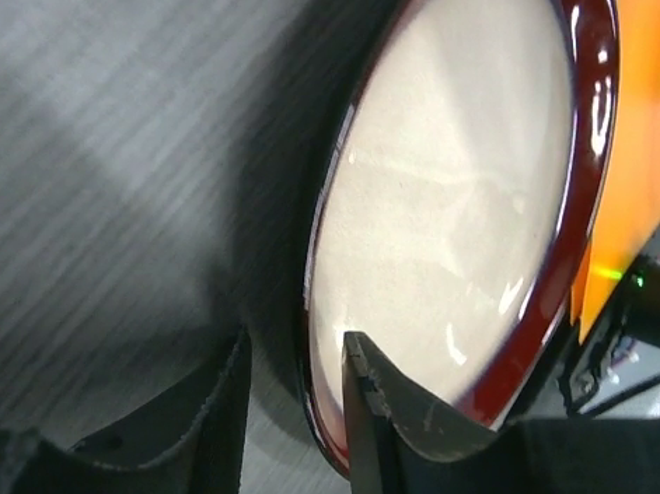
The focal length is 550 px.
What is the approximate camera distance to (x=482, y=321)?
24.3cm

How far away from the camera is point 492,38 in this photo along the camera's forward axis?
7.21 inches

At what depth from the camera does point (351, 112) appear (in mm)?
120

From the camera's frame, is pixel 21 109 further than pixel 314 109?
No

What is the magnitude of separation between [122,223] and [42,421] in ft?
0.149

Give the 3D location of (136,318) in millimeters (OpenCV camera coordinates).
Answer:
(-44, 16, 123)

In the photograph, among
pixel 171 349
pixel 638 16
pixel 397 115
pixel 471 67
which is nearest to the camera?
pixel 171 349

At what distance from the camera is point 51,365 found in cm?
11.1

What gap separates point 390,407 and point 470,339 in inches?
6.39

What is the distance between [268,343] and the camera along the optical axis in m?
0.158

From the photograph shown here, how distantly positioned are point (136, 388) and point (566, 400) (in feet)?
1.238

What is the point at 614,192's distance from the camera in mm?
335

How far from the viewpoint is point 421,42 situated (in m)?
0.155

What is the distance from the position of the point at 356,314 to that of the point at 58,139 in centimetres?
10.0

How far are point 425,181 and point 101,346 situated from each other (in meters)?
0.109

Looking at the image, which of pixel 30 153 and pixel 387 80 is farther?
pixel 387 80

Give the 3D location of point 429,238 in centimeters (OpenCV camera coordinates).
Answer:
(3.4, -0.3, 19.1)

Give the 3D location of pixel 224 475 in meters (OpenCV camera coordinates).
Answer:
(-0.017, 0.036, 0.085)

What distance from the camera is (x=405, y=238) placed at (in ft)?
0.590

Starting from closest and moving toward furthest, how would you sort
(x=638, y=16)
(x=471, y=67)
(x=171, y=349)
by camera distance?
1. (x=171, y=349)
2. (x=471, y=67)
3. (x=638, y=16)

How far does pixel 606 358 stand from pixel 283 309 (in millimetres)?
368

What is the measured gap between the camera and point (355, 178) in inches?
5.95
